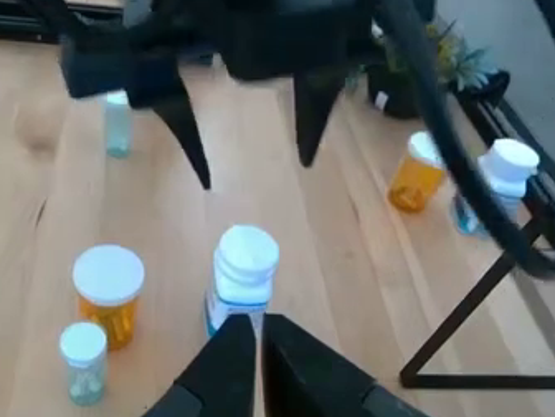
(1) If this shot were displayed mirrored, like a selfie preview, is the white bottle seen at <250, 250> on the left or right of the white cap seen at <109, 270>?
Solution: left
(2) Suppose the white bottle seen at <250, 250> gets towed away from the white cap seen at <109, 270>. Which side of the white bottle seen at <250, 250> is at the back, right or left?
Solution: left
